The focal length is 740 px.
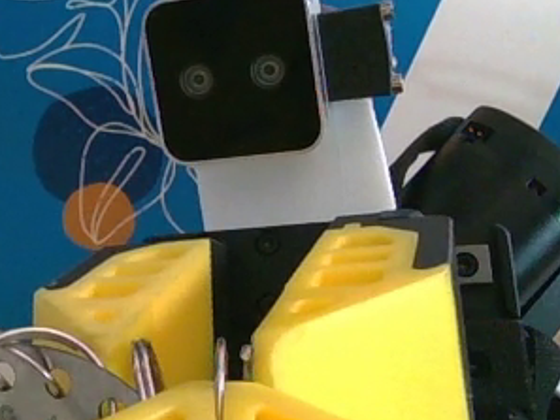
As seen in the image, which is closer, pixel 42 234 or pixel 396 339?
pixel 396 339

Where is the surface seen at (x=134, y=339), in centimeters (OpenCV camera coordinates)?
(-2.2, 2.0, 11.4)

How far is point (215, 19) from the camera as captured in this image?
0.178 meters

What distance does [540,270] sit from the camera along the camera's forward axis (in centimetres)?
24.9

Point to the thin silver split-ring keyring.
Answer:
[219, 396]

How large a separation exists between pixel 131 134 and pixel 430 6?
271 mm

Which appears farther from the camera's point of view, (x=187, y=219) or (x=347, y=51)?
(x=187, y=219)

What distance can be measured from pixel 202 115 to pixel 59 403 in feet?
0.314

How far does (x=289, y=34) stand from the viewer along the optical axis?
0.178 m

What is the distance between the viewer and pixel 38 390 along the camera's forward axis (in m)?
0.107

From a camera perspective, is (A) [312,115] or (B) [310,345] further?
(A) [312,115]

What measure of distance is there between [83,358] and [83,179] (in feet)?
1.753

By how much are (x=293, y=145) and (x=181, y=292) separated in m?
0.060

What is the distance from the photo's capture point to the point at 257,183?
189 mm

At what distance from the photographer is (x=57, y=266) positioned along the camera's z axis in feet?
2.083

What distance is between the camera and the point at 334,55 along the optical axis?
0.179 metres

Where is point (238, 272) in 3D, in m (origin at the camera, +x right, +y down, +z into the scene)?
(-0.010, 0.015, 0.180)

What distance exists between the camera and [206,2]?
17.8cm
